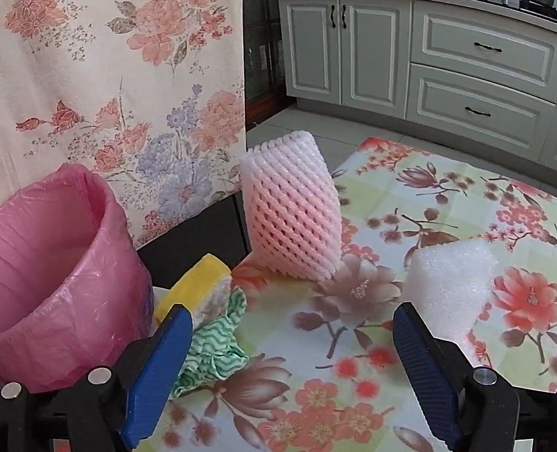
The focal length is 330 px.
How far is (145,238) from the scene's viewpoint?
55.3cm

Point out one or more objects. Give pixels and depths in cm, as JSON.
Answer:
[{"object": "green-white cloth", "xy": [215, 350], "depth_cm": 20.9}, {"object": "yellow sponge", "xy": [196, 288], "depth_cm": 22.8}, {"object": "white foam block", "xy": [449, 288], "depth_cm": 17.8}]

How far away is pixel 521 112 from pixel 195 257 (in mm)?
1471

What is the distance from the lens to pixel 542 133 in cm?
112.2

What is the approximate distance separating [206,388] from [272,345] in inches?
2.37

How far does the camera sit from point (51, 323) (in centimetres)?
19.3

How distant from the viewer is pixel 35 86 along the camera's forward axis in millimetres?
315

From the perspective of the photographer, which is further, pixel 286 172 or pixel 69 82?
pixel 69 82

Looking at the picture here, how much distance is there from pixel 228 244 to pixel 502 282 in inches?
25.33

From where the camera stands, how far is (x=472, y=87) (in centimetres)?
124.6

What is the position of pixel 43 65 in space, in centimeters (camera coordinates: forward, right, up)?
(30.8, -30.0, 20.2)

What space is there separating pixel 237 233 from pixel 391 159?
0.491 meters

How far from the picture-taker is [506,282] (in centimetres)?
24.9

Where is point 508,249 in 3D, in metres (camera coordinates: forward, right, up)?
(0.276, 0.230, -0.023)

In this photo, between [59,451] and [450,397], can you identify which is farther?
[59,451]

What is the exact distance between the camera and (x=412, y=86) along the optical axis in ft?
4.719

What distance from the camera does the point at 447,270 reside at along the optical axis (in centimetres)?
17.7

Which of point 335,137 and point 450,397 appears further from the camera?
point 335,137
